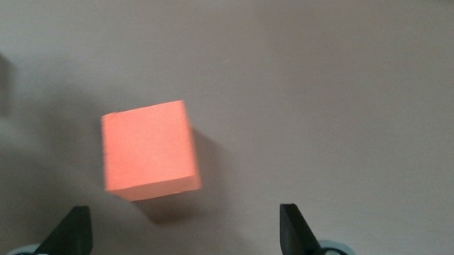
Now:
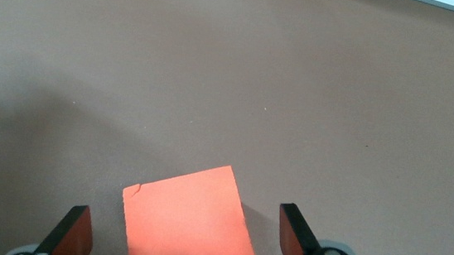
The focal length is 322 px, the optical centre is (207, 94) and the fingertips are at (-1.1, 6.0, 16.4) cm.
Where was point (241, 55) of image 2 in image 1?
[210, 16]
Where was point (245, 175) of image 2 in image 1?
[203, 113]
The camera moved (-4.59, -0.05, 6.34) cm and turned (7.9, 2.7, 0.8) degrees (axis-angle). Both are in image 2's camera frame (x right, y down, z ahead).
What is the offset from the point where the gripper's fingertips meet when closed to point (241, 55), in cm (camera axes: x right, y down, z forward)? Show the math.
In image 1: (210, 16)
Lens distortion: small
Corrected for the turn = (210, 16) rotated by (-7.9, -2.7, -0.8) degrees = (194, 62)
Shift in x = 194 - 241 = -47 px
Pixels from centre = 194 - 207 = -13 px
Depth = (focal length * move right - pixels from centre * move ahead) / shift = (322 * (-4.59) - (-13) * 6.34) / (-47) = (-1477.98 - (-82.42)) / (-47) = -1395.56 / (-47) = 29.7 cm
Right of the camera = (x - centre x) * depth / focal length = (241 - 207) * 29.7 / 322 = 3.1 cm
Down from the camera = (y - centre y) * depth / focal length = (55 - 94) * 29.7 / 322 = -3.6 cm
Offset = (right, down, depth) - fingertips = (3.1, -3.6, 29.7) - (-1.1, 6.0, 16.4) = (4.2, -9.6, 13.3) cm
If I closed now, would that point be between the fingertips? no
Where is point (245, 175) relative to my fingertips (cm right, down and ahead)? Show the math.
In image 1: (203, 113)
Lens distortion: small
Corrected for the turn = (203, 113) rotated by (-7.9, -2.7, -0.8) degrees = (188, 158)
Shift in x = 188 - 245 = -57 px
Pixels from centre = 188 - 207 = -19 px
Depth = (focal length * move right - pixels from centre * move ahead) / shift = (322 * (-4.59) - (-19) * 6.34) / (-57) = (-1477.98 - (-120.46)) / (-57) = -1357.52 / (-57) = 23.8 cm
Right of the camera = (x - centre x) * depth / focal length = (245 - 207) * 23.8 / 322 = 2.8 cm
Down from the camera = (y - centre y) * depth / focal length = (175 - 94) * 23.8 / 322 = 6.0 cm
Offset = (right, down, depth) - fingertips = (2.8, 6.0, 23.8) - (-1.1, 6.0, 16.4) = (3.9, 0.0, 7.4) cm
If I closed now, would that point be between the fingertips? no
